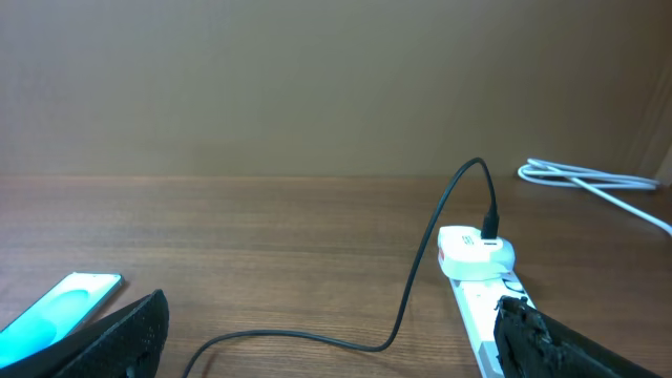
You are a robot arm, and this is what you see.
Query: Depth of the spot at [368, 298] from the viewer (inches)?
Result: 14 inches.
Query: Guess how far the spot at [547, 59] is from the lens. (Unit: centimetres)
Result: 55 centimetres.
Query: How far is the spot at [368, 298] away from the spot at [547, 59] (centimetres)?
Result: 49 centimetres.
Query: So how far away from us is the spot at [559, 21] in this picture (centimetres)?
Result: 52 centimetres.
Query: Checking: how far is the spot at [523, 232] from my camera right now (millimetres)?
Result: 463 millimetres.
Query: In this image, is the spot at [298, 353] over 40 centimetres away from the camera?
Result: No.
